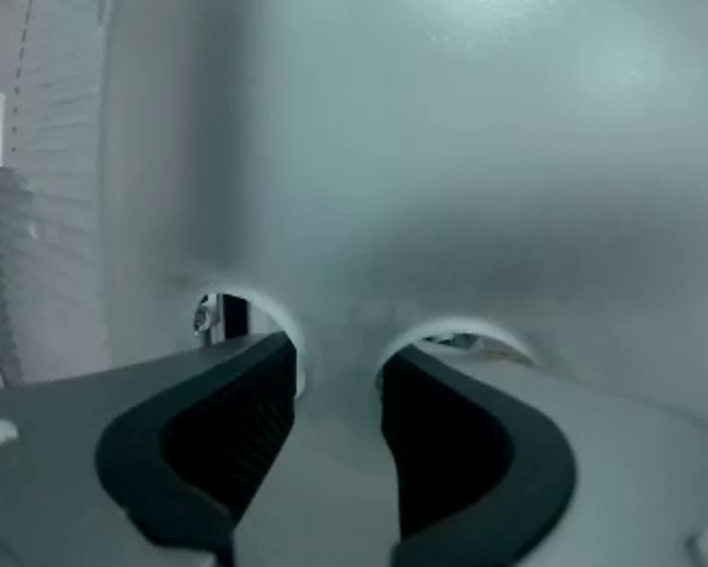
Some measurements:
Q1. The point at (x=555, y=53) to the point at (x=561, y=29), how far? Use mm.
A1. About 9 mm apart.

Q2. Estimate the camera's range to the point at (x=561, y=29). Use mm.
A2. Looks like 73 mm.

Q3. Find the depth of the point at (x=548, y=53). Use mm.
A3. It's roughly 77 mm from the lens.

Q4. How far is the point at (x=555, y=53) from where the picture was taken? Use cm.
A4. Around 7.7 cm.

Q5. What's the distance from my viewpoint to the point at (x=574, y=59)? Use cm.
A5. Approximately 7.6 cm.

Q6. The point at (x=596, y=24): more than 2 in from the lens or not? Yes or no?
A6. Yes

